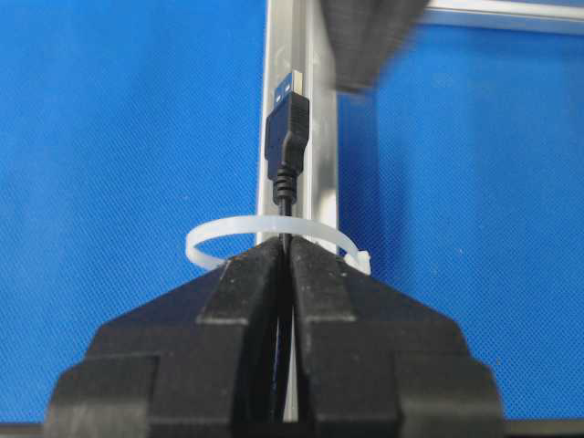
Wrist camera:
Quick one: the point at <516, 391> nearer the lens than the point at <429, 125>? True or false?
=> True
How far into the scene is the point at <468, 218>, counting from the camera? In millimeters, please.
=> ~245 millimeters
How distant is the point at <429, 125> from the point at <468, 218>? In millimeters, please.
=> ~46 millimeters
So how far away from us is the point at <200, 182> in this picture? In millimeters, please.
=> ~244 millimeters
